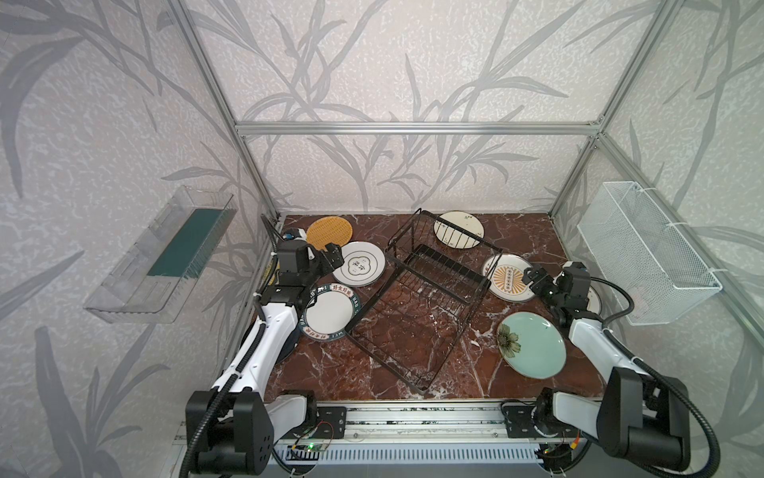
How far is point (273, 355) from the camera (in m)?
0.499
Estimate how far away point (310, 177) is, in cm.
114.9
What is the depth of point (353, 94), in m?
0.908
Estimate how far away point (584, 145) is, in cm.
104.1
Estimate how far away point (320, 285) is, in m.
1.007
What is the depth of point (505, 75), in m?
0.871
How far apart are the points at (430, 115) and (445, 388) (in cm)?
83.7
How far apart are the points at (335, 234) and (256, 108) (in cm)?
50.3
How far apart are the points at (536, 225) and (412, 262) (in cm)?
56.3
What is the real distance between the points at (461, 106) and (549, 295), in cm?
63.1
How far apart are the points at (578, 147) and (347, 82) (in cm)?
83.0
